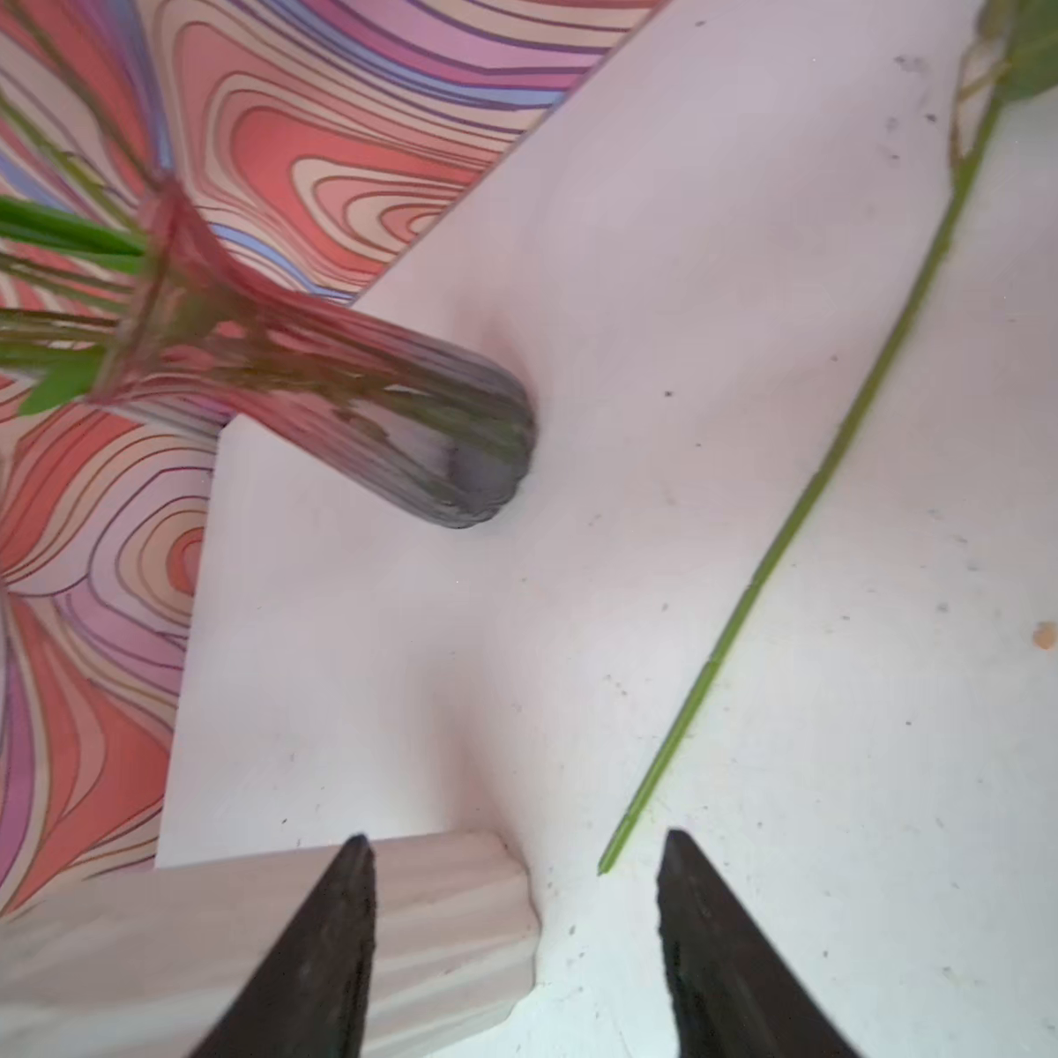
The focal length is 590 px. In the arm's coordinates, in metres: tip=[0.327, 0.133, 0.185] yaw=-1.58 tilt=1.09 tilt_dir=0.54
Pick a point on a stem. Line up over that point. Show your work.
Stem: pixel (989, 122)
Spot straight below the gripper: (845, 821)
Gap right in the picture ≈ 0.100 m
Gap up in the picture ≈ 0.228 m
Picture right, in the arm's axes = (cos(yaw), sin(yaw)) = (cos(-1.58), sin(-1.58)) = (-0.009, -1.000)
Picture up, in the arm's axes = (-sin(yaw), cos(yaw)) = (1.000, -0.009)
Move = gap right * picture right + gap up * picture up = 0.100 * (-0.009, -1.000) + 0.228 * (1.000, -0.009) = (0.227, -0.102) m
Goal = tip + move = (0.327, 0.133) + (0.227, -0.102) = (0.554, 0.031) m
Distance to move = sqrt(0.227^2 + (-0.102)^2) = 0.249 m
Lined up before the move (within 0.02 m)? 0.249 >= 0.02, so no
